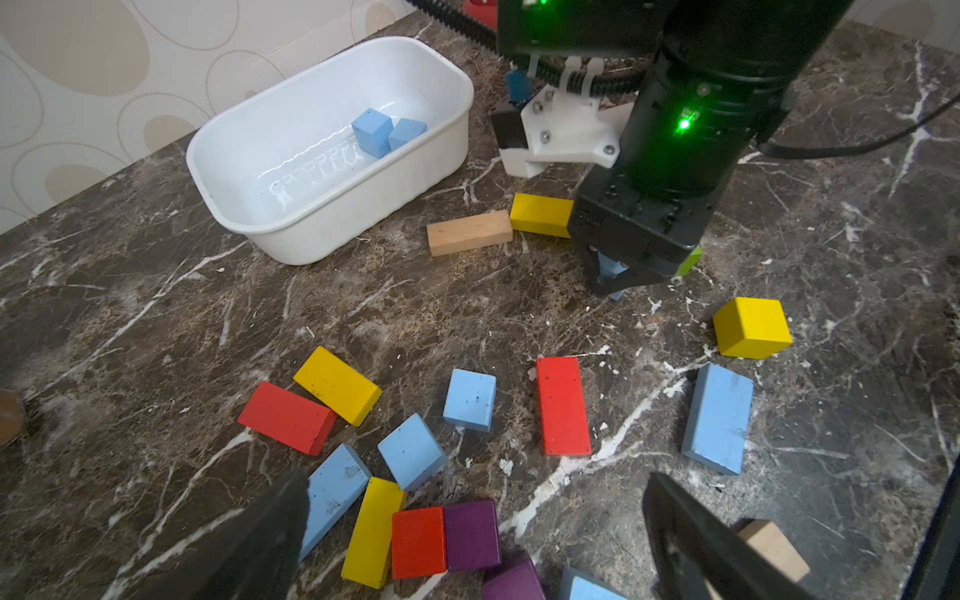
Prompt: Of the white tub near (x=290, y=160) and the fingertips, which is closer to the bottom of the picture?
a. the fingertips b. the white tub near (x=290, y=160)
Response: a.

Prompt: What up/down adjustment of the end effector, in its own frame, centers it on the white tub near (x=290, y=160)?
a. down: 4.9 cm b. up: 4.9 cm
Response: b.

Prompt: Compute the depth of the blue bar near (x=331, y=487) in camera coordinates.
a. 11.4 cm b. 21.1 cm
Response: b.

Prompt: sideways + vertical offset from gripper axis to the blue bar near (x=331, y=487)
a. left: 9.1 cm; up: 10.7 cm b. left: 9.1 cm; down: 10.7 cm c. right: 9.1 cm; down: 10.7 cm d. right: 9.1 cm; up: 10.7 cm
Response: b.

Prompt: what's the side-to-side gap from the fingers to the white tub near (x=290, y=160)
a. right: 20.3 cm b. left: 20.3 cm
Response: b.

